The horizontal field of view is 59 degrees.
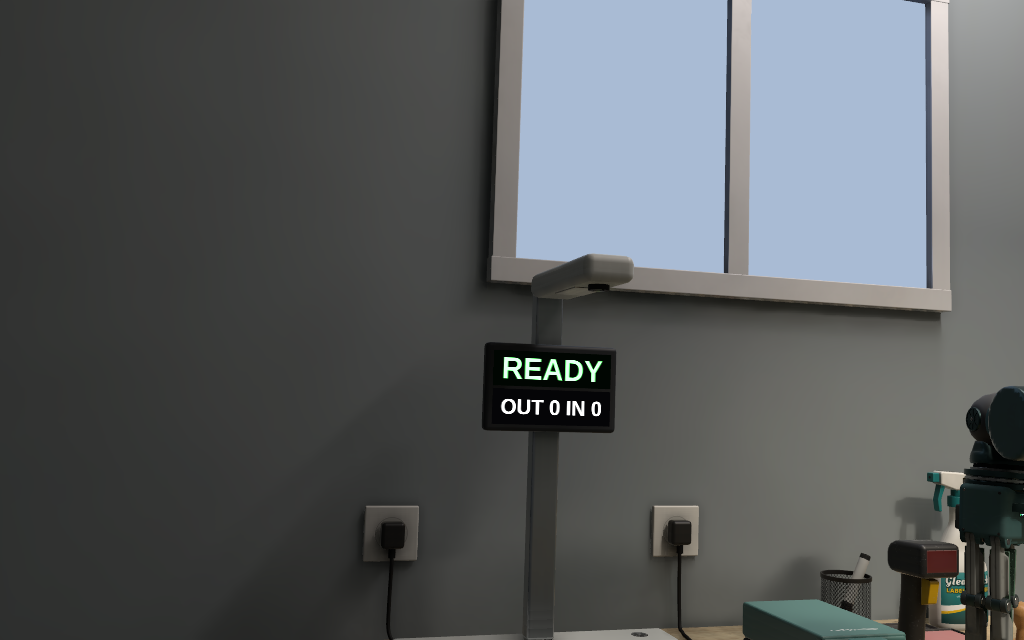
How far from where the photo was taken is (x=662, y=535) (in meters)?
1.520

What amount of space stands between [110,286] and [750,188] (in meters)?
1.063

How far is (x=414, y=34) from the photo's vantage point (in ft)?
4.838

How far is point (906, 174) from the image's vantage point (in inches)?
66.92

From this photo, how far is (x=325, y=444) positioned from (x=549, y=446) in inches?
14.21

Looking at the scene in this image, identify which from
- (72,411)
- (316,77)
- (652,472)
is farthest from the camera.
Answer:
(652,472)

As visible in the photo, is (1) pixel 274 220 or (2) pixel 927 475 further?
(2) pixel 927 475

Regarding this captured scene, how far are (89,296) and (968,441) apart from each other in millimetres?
1545

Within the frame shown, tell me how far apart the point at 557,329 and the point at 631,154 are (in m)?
0.425

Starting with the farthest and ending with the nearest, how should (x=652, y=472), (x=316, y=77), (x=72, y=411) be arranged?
(x=652, y=472) > (x=316, y=77) > (x=72, y=411)

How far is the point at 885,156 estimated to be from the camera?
5.545 ft

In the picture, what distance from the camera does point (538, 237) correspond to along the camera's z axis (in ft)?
4.904

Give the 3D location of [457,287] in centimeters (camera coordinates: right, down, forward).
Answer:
(-8.8, -5.2, 146.4)

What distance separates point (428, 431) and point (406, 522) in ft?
0.472

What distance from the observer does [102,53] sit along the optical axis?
1.344 m

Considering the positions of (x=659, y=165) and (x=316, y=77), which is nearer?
(x=316, y=77)

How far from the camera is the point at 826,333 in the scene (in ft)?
5.391

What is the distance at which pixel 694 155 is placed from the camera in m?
1.583

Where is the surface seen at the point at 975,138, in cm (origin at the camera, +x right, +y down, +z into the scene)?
(90.0, -35.2, 176.4)

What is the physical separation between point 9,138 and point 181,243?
275mm

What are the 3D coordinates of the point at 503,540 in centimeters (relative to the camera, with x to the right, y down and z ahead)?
(-1.4, 35.3, 145.5)

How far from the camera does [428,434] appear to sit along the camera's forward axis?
143.5cm
